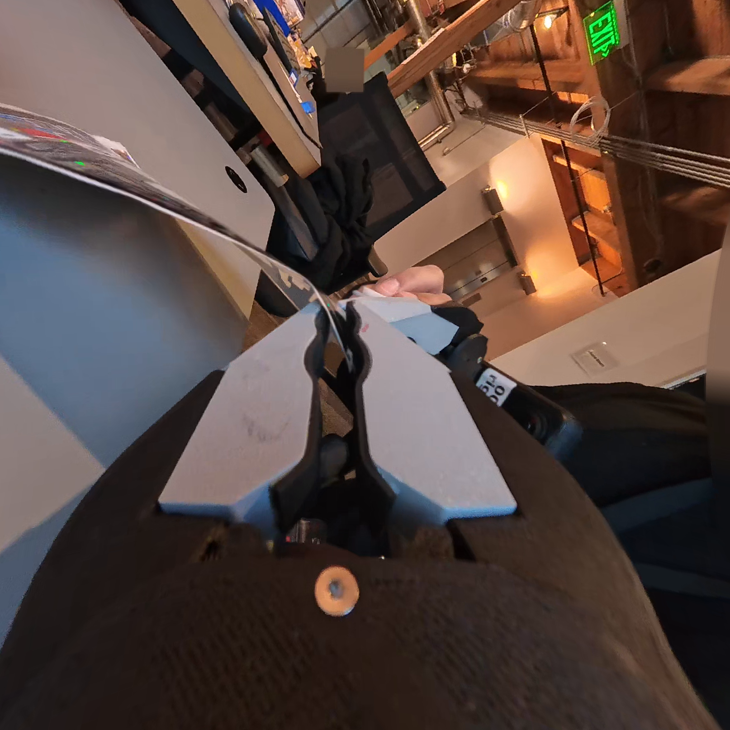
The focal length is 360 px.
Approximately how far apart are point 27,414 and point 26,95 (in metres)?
0.19

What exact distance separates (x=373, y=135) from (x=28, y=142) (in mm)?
1312

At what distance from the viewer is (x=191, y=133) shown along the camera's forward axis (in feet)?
1.15

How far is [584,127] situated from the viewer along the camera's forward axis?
3.99 meters

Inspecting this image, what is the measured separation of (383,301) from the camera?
19.6 cm

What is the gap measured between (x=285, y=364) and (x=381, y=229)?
1309mm

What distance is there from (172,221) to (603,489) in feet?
1.28

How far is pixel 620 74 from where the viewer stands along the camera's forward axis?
324.3 cm

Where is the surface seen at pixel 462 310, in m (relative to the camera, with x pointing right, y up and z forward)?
(0.062, 0.037, 0.238)

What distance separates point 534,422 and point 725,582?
132mm

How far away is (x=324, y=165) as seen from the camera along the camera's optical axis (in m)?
0.97

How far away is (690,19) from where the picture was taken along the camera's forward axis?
283.3 cm

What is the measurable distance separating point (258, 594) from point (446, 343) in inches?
8.47

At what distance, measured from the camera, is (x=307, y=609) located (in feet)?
0.17

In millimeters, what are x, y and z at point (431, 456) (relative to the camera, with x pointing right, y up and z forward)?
(13, -18, 76)

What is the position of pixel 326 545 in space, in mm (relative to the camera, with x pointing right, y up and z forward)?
(-27, -121, 258)

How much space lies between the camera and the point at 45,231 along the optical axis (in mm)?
150

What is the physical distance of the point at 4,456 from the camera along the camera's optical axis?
0.349 feet
